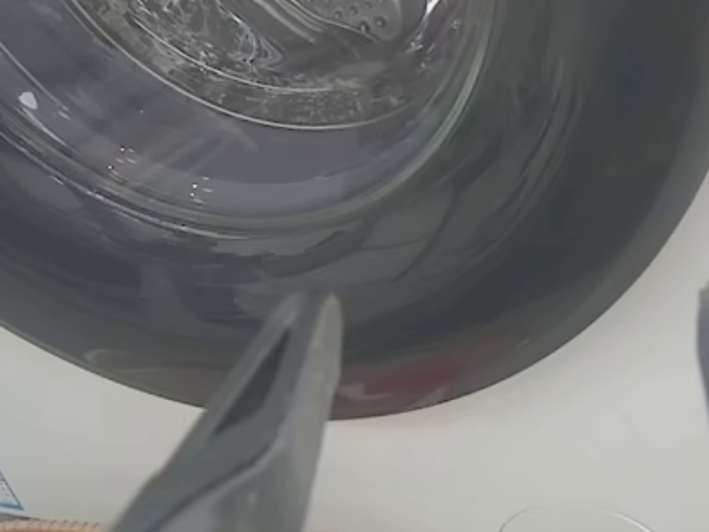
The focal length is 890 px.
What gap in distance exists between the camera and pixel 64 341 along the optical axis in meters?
0.46

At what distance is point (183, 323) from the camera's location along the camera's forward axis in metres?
0.45

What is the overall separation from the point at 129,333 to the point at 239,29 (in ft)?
0.52

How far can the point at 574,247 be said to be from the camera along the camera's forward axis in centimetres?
33.7

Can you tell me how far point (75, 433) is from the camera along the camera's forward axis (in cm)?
55.2

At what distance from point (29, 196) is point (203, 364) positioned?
0.371 ft

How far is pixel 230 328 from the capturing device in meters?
0.44

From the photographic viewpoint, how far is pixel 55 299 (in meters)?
0.46

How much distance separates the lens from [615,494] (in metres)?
0.46

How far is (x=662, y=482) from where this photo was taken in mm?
444

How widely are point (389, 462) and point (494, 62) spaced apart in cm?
25.2

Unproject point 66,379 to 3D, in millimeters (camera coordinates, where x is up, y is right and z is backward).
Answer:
(-61, -154, -518)

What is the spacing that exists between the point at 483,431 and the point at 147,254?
0.619ft

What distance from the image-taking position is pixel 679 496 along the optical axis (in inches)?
17.61

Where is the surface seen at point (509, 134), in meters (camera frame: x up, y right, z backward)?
(0.050, 0.059, -0.336)

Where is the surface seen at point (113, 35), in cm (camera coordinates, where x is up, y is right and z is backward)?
(11.6, -11.9, -46.6)

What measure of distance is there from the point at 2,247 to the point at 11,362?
9.8 centimetres
